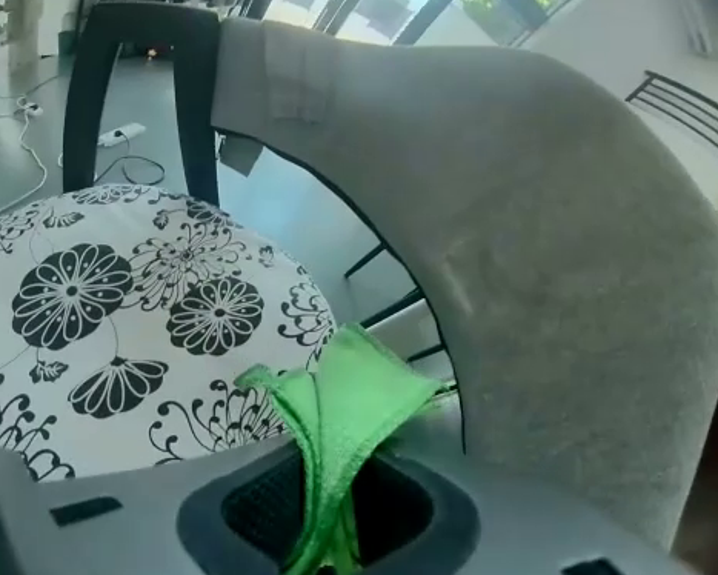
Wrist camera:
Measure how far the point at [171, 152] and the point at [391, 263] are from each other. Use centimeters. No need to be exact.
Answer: Around 119 centimeters.
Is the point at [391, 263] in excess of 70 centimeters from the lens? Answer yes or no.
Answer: Yes.
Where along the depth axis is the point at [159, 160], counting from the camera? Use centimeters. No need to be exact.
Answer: Around 72 centimeters.
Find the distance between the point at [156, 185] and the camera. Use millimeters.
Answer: Around 656 millimeters.
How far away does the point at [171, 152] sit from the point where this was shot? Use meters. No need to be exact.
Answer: Around 0.78 meters.
